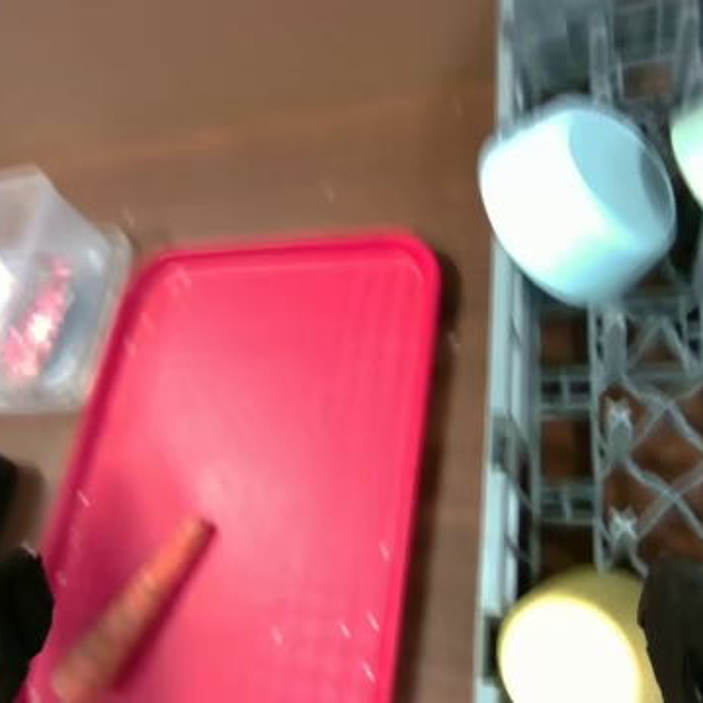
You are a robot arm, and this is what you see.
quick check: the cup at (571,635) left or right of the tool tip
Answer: right
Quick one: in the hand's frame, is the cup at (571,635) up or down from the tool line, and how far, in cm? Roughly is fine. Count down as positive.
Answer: 14
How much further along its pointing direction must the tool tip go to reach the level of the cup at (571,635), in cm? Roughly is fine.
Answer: 12
